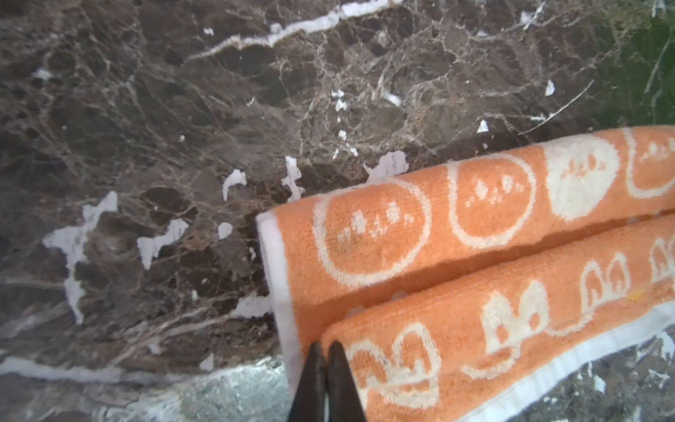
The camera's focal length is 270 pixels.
Q: What depth would a depth sensor at the camera report for pixel (233, 251), in centimeters?
A: 11.0 centimetres
Q: Depth check: which is nearer the camera, pixel (485, 6) or pixel (145, 309)?
A: pixel (145, 309)
Q: Depth to pixel (202, 85), please. Measure in centimeters.
A: 10.3 centimetres
Q: What distance separates pixel (262, 239) from the camera, in centimeters?
A: 9.7 centimetres
Q: How far away does pixel (79, 38) sit from the point where this was shot, in centimeters?
A: 8.9 centimetres
Q: In this picture, how far from the camera is pixel (130, 233), in centimeters?
A: 9.8 centimetres
Q: How distant is pixel (262, 239) from pixel (130, 233), in centimeters?
A: 5.1 centimetres
